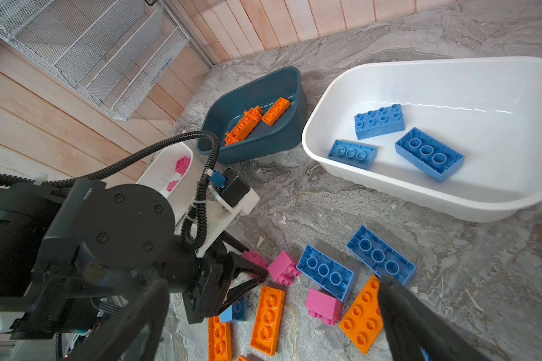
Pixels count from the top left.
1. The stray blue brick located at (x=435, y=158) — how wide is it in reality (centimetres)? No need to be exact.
4 cm
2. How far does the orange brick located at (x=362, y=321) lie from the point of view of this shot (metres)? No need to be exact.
0.22 m
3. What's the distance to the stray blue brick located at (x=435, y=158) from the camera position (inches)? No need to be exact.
10 in
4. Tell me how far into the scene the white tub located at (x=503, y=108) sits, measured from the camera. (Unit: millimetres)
249 mm
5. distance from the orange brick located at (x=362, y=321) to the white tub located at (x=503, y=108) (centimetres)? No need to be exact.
28 cm
